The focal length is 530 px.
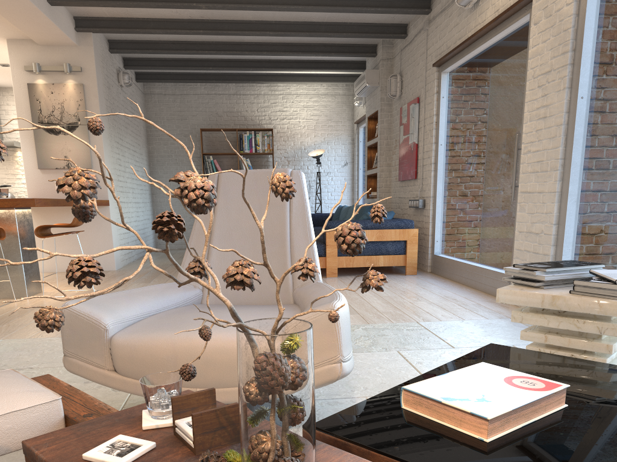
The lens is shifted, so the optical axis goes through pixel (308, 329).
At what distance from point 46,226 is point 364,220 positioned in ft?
10.8

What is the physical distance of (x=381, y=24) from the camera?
6.64m

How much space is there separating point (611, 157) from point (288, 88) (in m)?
7.83

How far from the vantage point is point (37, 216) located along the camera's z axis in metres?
6.78

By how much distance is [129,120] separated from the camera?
8271 millimetres

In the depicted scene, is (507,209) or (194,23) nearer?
(507,209)

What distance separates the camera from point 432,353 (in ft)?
9.79

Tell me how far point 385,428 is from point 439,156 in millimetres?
5383

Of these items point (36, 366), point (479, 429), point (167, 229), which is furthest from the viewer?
point (36, 366)

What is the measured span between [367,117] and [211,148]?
3237mm

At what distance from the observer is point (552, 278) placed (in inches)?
80.5

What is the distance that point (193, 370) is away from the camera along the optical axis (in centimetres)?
78

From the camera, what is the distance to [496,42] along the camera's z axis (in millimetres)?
4613

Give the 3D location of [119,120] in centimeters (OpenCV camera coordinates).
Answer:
(-273, -301, 758)

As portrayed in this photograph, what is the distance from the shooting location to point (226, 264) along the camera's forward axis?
236cm

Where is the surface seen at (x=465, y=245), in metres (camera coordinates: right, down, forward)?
(1.63, -0.86, 5.45)

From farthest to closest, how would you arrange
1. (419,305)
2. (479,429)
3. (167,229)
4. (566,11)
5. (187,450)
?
(419,305) → (566,11) → (479,429) → (187,450) → (167,229)

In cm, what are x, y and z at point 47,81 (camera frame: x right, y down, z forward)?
(-320, -304, 644)

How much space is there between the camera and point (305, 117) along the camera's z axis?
10.0m

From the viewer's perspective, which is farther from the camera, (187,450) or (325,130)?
(325,130)

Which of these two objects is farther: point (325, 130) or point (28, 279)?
point (325, 130)

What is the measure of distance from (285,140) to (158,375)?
967cm

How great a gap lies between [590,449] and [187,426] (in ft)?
2.68
